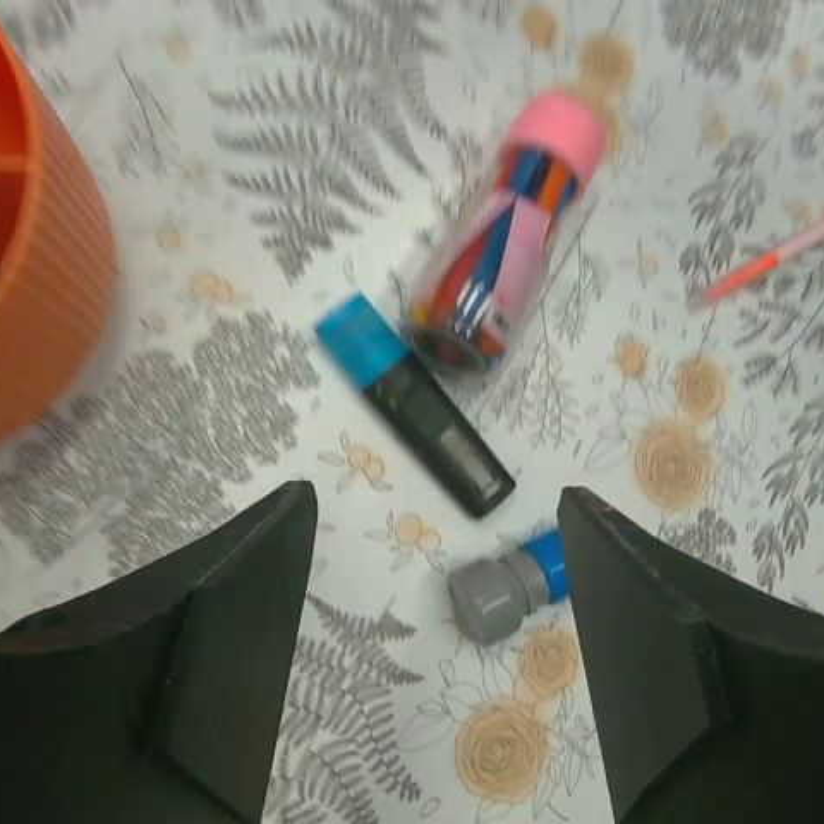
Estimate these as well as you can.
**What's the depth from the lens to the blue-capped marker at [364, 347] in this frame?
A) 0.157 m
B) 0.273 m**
B

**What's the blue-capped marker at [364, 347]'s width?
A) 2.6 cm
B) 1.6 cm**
A

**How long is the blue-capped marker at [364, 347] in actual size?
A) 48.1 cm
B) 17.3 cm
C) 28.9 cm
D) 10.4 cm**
D

